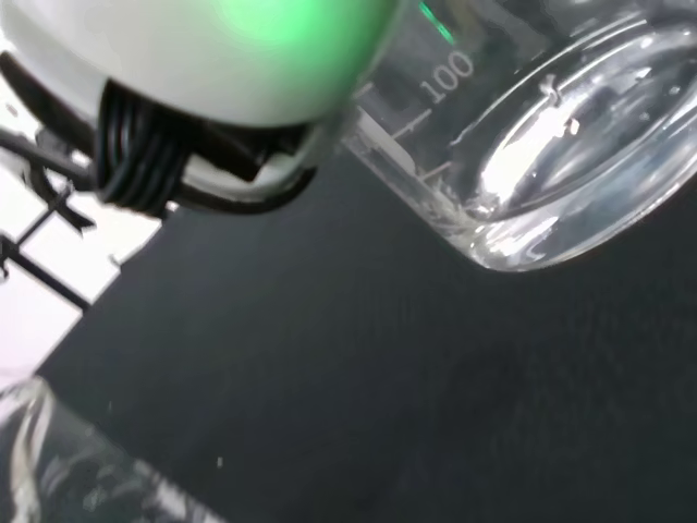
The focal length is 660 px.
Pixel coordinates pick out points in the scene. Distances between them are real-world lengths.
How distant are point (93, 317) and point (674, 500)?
20.58 inches

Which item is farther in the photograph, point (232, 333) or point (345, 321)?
point (232, 333)

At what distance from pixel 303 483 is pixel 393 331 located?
0.070m

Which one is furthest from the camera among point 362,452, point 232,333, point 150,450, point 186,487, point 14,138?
point 14,138

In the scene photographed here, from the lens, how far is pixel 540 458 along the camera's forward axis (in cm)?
18.1

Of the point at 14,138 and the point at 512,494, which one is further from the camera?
the point at 14,138

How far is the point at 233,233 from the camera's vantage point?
0.511 meters

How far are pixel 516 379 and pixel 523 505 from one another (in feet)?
0.144

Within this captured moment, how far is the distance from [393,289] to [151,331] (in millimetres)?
229

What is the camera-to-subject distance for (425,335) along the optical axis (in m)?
0.255

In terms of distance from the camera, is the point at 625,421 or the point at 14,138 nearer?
the point at 625,421

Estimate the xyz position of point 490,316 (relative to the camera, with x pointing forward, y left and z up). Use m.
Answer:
(0.239, -0.050, -0.019)

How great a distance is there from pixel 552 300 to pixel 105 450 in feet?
0.847

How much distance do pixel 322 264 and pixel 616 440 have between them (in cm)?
21.6

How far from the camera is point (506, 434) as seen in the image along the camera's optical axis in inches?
7.66

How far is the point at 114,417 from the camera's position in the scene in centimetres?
38.7

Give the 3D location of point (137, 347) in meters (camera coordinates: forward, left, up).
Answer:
(0.454, 0.145, -0.058)

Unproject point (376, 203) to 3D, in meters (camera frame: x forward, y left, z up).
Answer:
(0.381, -0.014, 0.034)

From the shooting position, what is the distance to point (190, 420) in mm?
326

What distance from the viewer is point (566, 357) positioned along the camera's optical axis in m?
0.202

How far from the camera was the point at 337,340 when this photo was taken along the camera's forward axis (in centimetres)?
29.4

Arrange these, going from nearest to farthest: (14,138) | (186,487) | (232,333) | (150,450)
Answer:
(186,487), (150,450), (232,333), (14,138)

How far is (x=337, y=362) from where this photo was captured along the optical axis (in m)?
0.281
